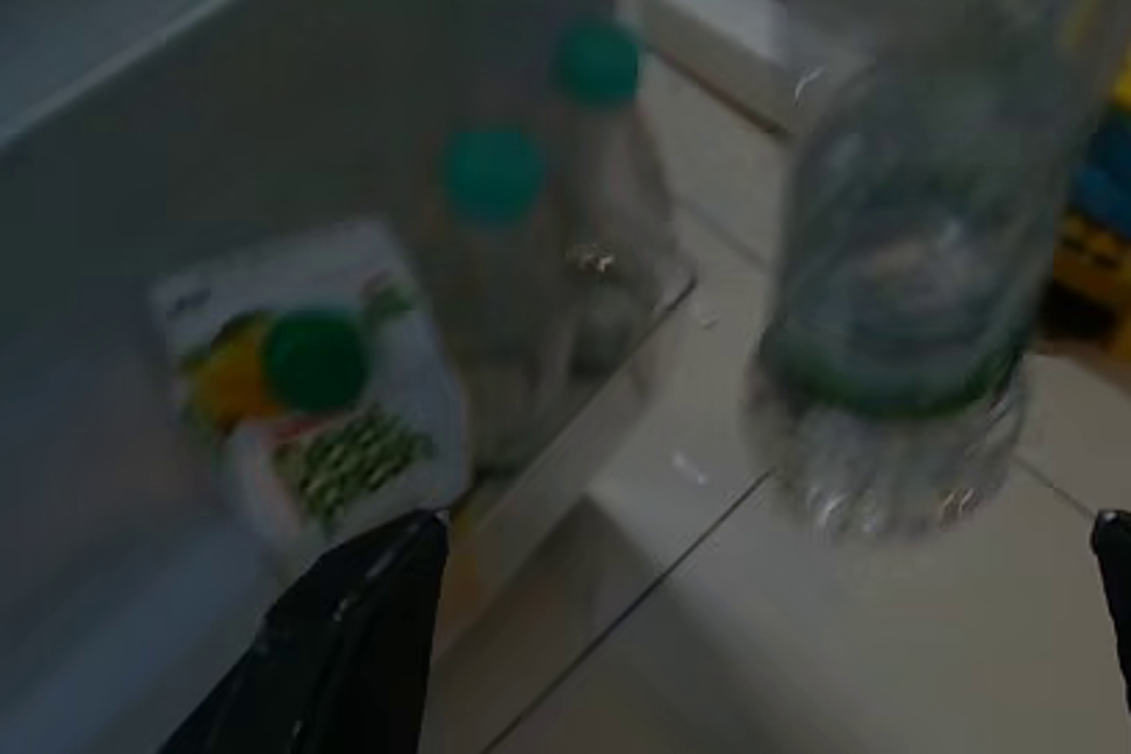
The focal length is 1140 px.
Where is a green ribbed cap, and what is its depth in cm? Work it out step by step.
Pixel: (597, 54)
Opposite edges: (555, 63), (638, 63)
Apparent size = 638 - 555 = 83 px
True size ~ 2.7 cm
Depth = focal length * true size / apparent size = 1140 * 2.7 / 83 = 37.1 cm
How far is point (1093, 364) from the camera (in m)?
0.963
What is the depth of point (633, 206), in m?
0.421
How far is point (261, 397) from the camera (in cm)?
29.4
